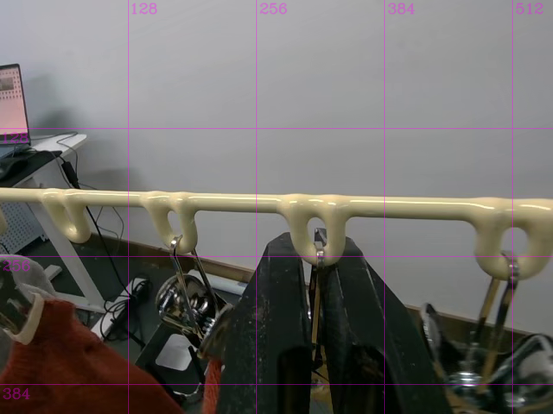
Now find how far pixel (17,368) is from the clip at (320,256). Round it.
Looks like 0.18 m.
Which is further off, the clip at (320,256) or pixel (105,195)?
It would be pixel (105,195).
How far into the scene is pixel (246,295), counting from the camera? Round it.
Depth: 0.07 m.
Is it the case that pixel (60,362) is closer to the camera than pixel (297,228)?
Nope
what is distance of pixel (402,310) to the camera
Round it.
The camera is 0.07 m from pixel (402,310).
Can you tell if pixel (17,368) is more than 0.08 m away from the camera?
Yep
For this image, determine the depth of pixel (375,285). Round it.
I'd say 0.07 m.
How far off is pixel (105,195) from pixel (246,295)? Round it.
About 0.06 m apart.
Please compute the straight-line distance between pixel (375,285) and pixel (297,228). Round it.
roughly 0.02 m
